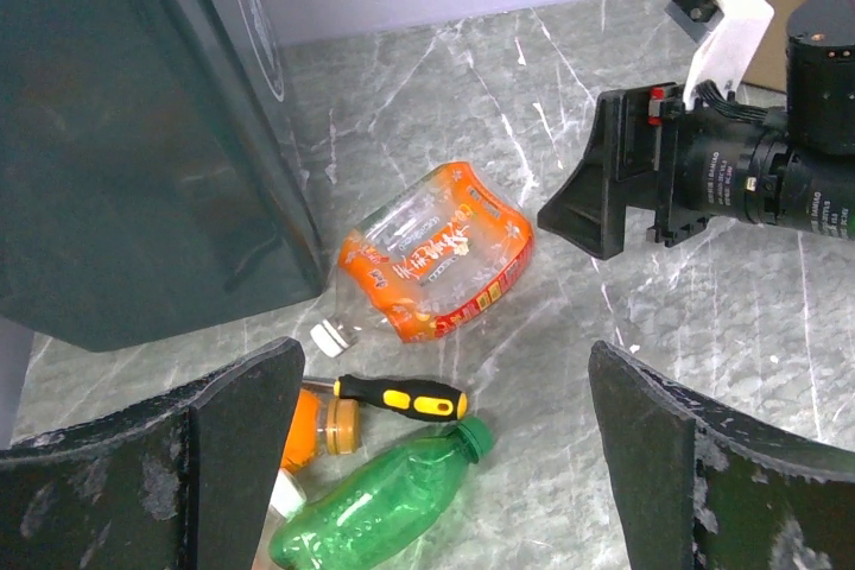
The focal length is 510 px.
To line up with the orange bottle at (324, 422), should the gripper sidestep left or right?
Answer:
left
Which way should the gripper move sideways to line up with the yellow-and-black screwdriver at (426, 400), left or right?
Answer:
left
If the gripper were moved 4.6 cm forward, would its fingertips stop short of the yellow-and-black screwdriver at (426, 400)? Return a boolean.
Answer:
true
